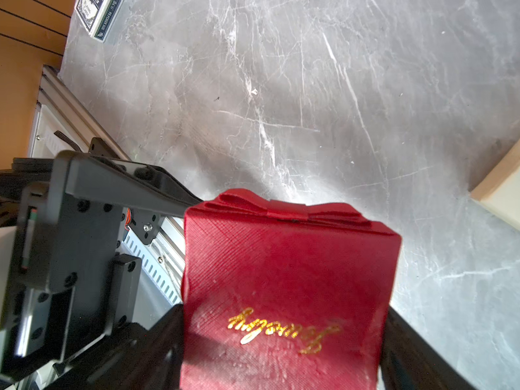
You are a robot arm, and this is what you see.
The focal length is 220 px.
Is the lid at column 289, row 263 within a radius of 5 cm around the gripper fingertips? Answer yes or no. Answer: Yes.
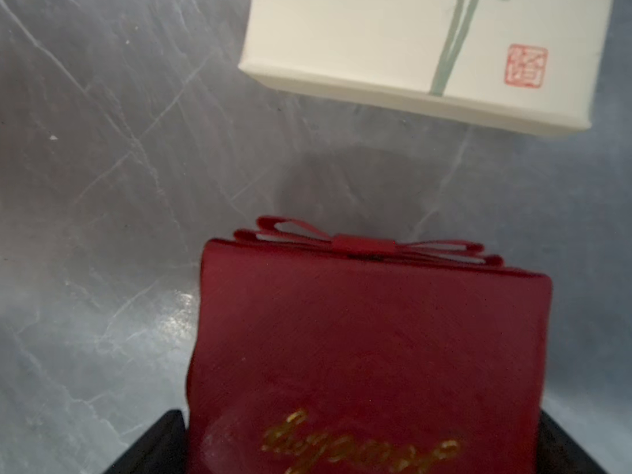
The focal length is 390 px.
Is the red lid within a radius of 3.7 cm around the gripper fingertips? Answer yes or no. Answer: Yes.
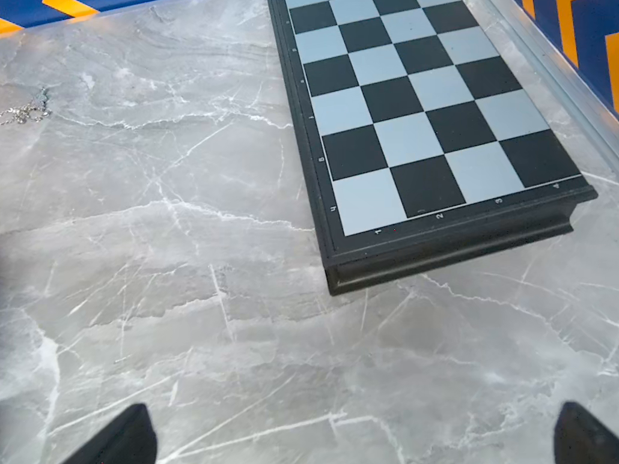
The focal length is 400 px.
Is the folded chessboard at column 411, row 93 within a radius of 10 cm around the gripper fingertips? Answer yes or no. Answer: No.
